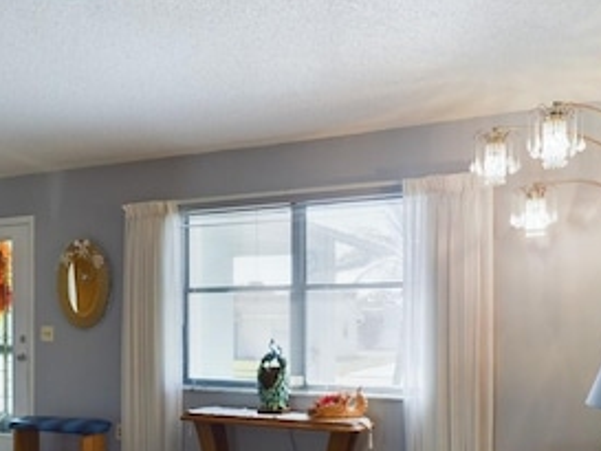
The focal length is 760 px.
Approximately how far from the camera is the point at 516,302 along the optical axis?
4350mm

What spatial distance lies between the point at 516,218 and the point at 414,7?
1179mm

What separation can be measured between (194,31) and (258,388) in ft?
7.53

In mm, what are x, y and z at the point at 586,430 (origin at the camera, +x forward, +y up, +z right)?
(4118, -1103, 1521)

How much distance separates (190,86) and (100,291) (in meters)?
1.99

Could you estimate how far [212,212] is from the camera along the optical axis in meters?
5.31

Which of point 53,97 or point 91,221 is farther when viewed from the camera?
point 91,221

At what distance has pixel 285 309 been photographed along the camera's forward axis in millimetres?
5027

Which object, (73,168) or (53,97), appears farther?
(73,168)

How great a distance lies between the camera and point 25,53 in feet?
13.2

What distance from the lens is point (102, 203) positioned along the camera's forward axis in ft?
18.7

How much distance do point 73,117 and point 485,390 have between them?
299 centimetres

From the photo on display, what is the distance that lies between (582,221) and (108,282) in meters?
3.26

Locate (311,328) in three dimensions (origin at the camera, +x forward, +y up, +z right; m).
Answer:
(4.91, -0.68, 0.06)

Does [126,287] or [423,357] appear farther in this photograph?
[126,287]

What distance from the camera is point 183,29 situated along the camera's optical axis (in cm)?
369

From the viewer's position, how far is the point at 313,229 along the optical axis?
4974 millimetres

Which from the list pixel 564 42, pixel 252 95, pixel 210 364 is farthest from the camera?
pixel 210 364

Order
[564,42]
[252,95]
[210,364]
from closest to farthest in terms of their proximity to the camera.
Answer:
1. [564,42]
2. [252,95]
3. [210,364]

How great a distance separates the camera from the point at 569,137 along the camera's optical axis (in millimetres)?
2908

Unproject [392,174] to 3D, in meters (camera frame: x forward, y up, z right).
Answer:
(4.73, 0.29, 0.55)

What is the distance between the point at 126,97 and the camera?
14.7 feet

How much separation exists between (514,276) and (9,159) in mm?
3749
